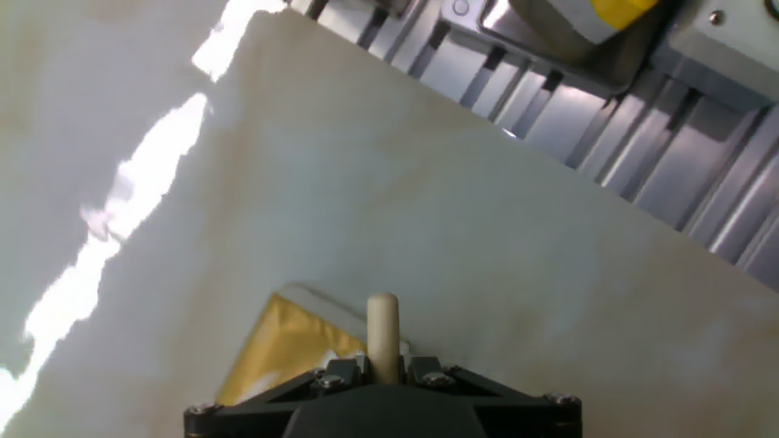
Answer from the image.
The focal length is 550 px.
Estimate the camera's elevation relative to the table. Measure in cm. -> 35.3cm
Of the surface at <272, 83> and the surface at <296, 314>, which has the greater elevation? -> the surface at <296, 314>
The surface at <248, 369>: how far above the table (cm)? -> 5.2cm
